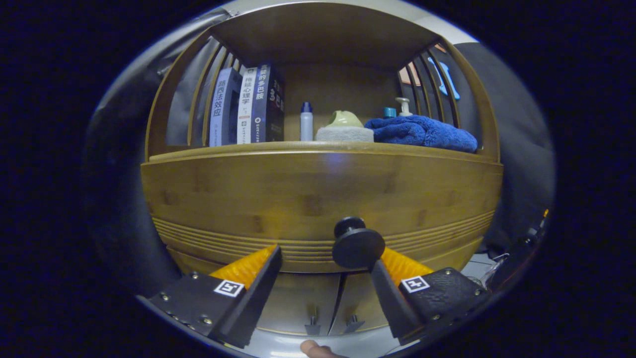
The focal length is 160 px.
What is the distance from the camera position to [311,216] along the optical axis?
0.425 ft

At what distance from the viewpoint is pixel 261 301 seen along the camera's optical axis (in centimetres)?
7.3

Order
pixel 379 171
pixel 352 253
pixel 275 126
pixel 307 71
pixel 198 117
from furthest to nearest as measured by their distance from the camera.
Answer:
pixel 307 71
pixel 275 126
pixel 198 117
pixel 379 171
pixel 352 253

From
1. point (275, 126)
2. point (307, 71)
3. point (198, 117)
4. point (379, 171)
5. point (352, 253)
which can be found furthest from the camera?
point (307, 71)

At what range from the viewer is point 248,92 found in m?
0.28

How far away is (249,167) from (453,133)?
0.25m

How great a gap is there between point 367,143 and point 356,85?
0.46 meters

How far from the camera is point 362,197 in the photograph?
12.7 centimetres

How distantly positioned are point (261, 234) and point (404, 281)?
0.396 feet

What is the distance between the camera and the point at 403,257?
10.6 cm

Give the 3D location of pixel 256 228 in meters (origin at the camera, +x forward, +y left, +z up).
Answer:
(0.131, 0.058, -0.044)

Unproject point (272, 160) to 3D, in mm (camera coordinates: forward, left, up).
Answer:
(117, 38, 21)

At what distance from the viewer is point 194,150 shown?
0.12 meters

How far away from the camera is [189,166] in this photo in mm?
114

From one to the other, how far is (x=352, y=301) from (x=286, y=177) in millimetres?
212

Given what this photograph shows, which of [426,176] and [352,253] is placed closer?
[352,253]

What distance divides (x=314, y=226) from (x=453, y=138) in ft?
0.71

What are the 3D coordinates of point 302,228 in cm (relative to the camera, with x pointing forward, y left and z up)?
(13.2, 1.6, -4.1)

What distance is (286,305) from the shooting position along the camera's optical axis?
0.17 m

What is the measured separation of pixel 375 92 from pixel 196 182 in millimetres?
566

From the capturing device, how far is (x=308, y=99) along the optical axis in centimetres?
44.3

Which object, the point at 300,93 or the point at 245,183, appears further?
the point at 300,93

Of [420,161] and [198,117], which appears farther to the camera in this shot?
[198,117]
